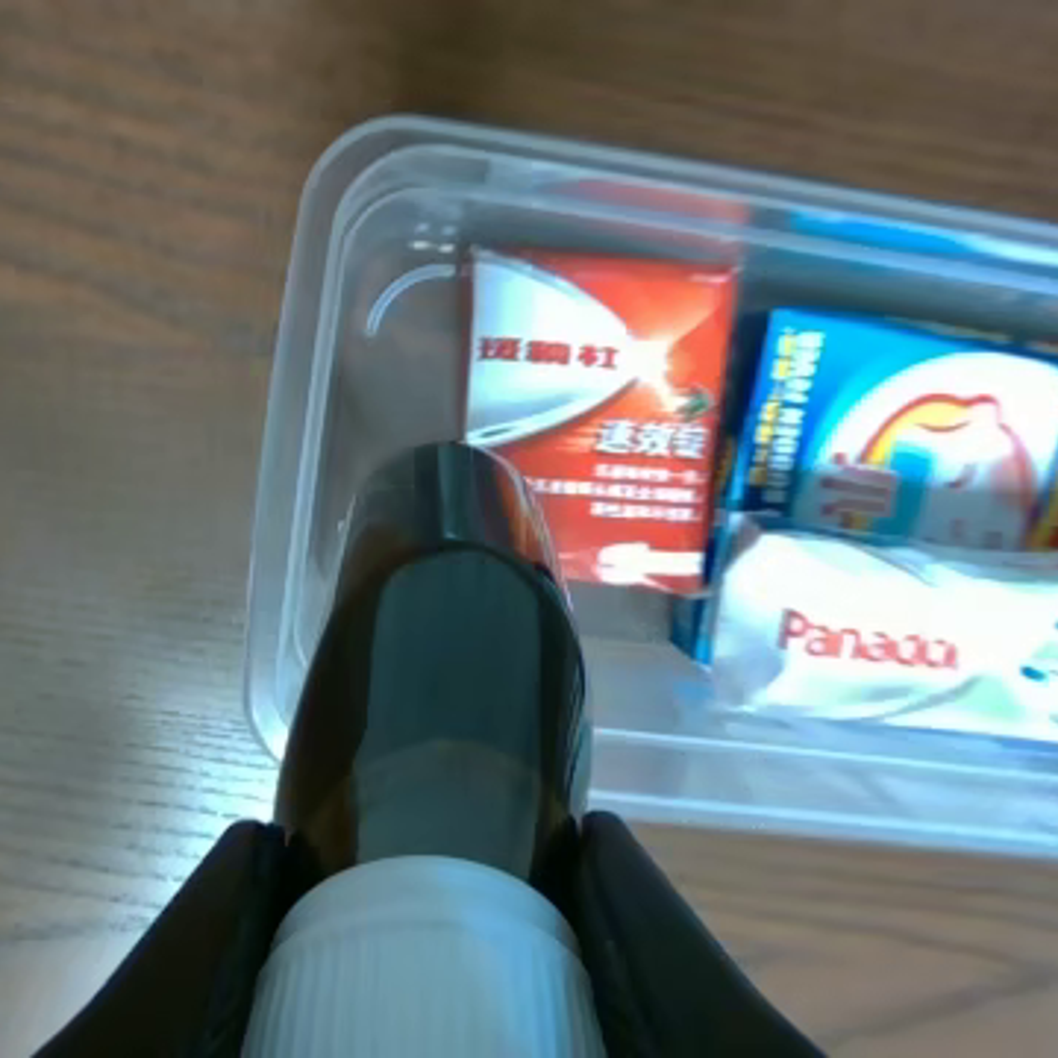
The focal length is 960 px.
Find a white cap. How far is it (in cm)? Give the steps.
Position in the image: (427, 968)
Opposite edges: (271, 956), (577, 956)
Size in the image = 577 - 271 = 306 px
Physical size: about 2.3 cm
Depth = focal length * physical size / size in the image = 960 * 2.3 / 306 = 7.2 cm
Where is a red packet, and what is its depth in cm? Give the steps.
Position in the image: (598, 327)
Opposite edges: (576, 577), (604, 255)
Size in the image = sqrt((604 - 576)^2 + (577 - 255)^2) = 323 px
Physical size: about 8.4 cm
Depth = focal length * physical size / size in the image = 960 * 8.4 / 323 = 25.0 cm
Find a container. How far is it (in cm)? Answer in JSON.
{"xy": [427, 189], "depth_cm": 27.3}
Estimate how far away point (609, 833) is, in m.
0.088
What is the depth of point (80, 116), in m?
0.263
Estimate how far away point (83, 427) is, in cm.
27.8
